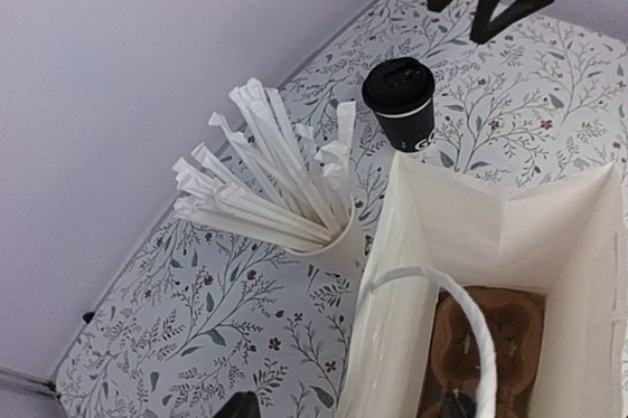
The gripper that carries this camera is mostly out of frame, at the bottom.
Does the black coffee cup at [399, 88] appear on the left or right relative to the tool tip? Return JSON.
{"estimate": "right"}
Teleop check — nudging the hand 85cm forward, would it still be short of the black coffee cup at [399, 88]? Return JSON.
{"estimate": false}
